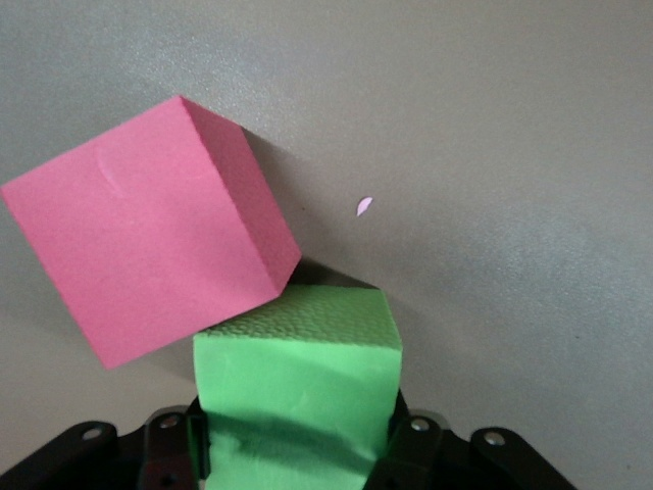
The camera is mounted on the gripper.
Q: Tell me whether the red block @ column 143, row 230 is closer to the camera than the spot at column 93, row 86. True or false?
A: True
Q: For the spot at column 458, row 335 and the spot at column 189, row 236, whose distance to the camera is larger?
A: spot at column 458, row 335
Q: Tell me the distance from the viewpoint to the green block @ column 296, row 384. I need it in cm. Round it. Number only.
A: 11
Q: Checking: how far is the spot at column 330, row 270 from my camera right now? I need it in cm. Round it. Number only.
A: 17
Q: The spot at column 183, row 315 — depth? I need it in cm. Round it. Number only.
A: 11
